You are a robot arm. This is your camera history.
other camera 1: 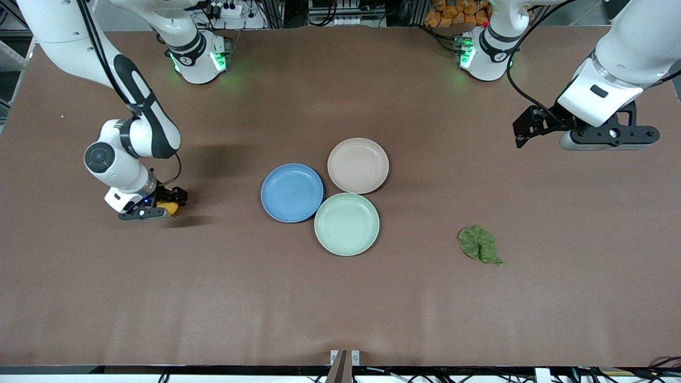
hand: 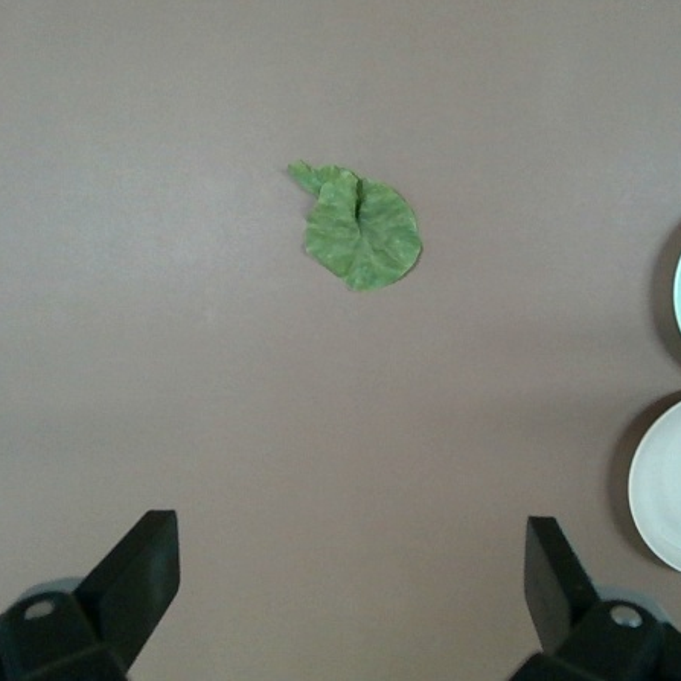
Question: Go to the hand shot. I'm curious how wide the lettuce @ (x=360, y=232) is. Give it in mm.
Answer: 107 mm

